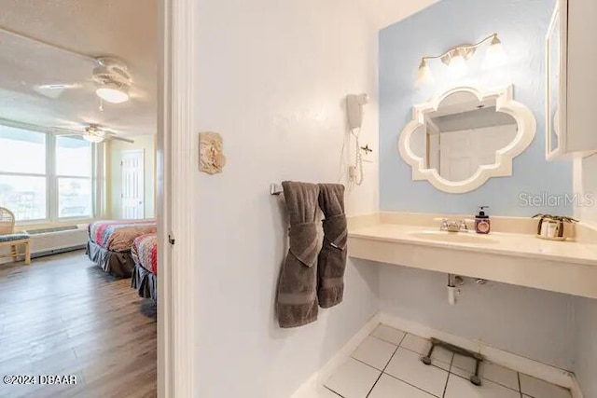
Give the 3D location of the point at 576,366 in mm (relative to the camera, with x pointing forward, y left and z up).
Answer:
(1312, -1500, -907)

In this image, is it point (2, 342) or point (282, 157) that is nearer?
point (282, 157)

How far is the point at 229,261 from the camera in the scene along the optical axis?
3.07 feet

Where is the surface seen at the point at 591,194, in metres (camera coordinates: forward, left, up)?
(1.12, -1.35, 0.02)

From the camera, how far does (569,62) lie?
944 mm

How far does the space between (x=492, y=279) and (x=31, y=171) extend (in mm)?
6551

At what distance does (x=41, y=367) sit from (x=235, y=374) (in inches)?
57.8

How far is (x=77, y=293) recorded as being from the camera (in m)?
2.59

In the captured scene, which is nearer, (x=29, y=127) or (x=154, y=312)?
(x=154, y=312)

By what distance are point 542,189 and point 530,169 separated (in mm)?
138

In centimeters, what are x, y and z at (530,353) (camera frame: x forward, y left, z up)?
(146, -140, -93)

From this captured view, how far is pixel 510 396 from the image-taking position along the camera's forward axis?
4.23 feet

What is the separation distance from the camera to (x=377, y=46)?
80.2 inches

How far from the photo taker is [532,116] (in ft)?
4.83

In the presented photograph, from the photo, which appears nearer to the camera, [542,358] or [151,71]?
[542,358]

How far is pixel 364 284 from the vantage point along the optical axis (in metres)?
1.84

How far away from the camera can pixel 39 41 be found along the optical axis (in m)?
1.88

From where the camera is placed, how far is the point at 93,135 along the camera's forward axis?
3633mm

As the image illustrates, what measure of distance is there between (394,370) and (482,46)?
2.19 meters

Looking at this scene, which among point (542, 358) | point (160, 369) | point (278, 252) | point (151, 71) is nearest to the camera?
point (160, 369)

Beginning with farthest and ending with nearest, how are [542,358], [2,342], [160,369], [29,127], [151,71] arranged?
[29,127], [151,71], [2,342], [542,358], [160,369]

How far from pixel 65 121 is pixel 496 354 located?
621 centimetres

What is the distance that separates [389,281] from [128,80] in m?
3.19
